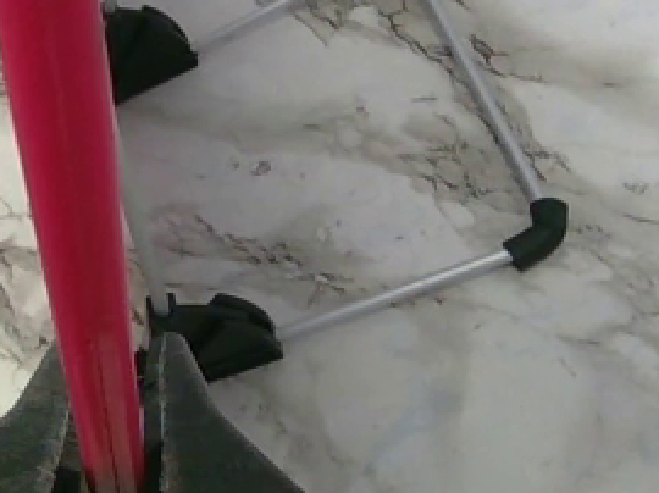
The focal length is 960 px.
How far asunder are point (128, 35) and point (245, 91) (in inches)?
2.20

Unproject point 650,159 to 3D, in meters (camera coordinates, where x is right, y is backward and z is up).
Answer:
(0.100, -0.321, 0.028)

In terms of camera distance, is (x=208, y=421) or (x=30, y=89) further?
(x=208, y=421)

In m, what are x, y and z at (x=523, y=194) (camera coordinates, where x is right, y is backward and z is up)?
(0.062, -0.326, 0.017)

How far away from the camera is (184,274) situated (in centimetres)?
34.8

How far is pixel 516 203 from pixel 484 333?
0.05 meters

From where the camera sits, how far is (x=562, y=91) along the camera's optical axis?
0.34m

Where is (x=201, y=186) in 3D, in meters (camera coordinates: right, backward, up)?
(-0.050, -0.367, 0.023)

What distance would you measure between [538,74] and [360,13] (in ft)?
0.26

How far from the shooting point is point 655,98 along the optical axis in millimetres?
333

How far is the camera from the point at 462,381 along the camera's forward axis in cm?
29.9

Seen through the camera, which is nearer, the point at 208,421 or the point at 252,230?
the point at 208,421

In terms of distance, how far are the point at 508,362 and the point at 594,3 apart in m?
0.14

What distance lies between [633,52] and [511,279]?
0.10m

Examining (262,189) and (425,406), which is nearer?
(425,406)

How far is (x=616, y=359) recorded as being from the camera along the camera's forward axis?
0.952 feet

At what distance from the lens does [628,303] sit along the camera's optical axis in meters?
0.30

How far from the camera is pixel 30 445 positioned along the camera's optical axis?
94 mm

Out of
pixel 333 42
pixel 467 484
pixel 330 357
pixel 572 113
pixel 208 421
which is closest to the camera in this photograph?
pixel 208 421

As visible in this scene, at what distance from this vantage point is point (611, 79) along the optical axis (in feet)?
1.12

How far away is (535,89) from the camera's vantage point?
34.8 cm

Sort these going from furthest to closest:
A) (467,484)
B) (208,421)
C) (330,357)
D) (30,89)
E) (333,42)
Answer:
(333,42) > (330,357) > (467,484) > (208,421) > (30,89)

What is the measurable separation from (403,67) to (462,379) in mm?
129
